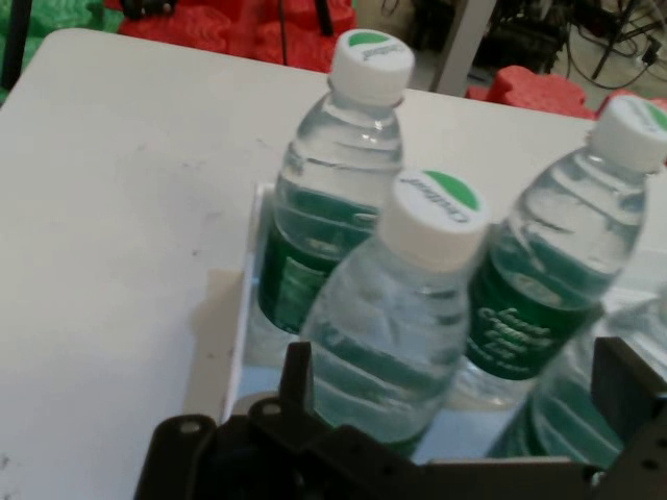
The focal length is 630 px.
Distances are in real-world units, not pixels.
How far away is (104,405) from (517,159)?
406 millimetres

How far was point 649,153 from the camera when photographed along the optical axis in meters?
0.250

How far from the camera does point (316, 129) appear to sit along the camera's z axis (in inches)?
10.49

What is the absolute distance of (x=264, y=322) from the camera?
0.343m

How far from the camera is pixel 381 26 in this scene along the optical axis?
1865 millimetres

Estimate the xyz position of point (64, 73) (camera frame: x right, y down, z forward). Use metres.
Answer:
(-0.220, -0.144, 0.519)

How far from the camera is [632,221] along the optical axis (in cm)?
27.2

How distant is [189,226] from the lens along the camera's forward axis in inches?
16.76

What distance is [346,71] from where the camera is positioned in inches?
9.62

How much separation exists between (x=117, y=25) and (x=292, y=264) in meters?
0.581

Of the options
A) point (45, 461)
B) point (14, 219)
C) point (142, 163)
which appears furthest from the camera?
point (142, 163)

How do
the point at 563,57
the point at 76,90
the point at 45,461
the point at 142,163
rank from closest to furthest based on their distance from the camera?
1. the point at 45,461
2. the point at 142,163
3. the point at 76,90
4. the point at 563,57

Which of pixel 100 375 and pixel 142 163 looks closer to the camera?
pixel 100 375

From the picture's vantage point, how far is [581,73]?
78.09 inches

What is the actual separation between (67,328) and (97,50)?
302 mm

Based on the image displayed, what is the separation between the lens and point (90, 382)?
331mm

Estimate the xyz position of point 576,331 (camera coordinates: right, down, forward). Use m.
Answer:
(0.122, 0.041, 0.318)

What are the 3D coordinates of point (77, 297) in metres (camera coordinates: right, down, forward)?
(-0.148, 0.028, 0.367)

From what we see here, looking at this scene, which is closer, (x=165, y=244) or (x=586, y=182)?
(x=586, y=182)

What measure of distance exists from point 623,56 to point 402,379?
2.259m

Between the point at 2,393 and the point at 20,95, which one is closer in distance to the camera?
the point at 2,393

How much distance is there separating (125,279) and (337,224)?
0.166 meters

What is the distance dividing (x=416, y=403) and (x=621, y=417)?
7.6 cm
